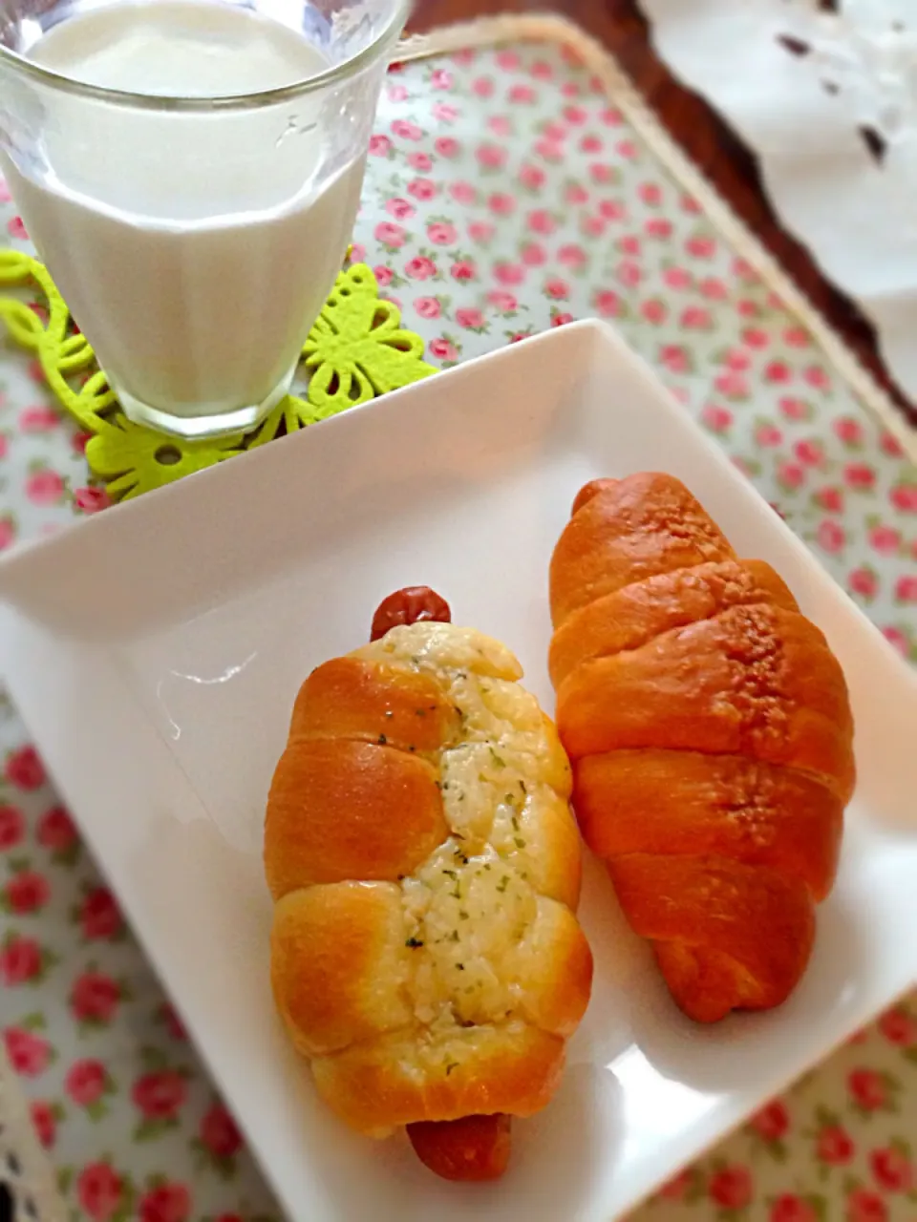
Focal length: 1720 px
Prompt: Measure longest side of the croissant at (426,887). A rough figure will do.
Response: 12 centimeters

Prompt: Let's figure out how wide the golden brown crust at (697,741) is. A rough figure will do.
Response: 6 centimeters

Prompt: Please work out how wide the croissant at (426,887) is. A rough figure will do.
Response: 6 centimeters

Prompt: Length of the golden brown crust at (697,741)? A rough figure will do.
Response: 12 centimeters

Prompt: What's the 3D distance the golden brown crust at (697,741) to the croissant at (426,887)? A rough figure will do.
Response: 7 centimeters

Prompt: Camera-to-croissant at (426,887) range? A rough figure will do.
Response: 36 centimeters

